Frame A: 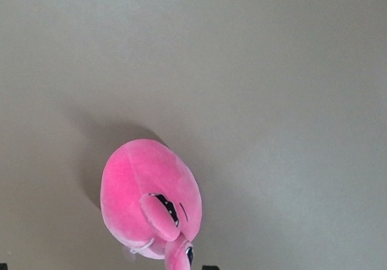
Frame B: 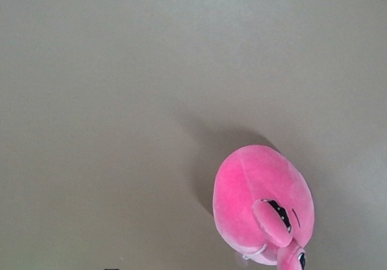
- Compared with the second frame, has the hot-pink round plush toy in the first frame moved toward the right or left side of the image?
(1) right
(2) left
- 2
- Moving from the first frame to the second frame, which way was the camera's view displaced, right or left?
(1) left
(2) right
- 1
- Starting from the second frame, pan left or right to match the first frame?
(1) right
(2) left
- 1
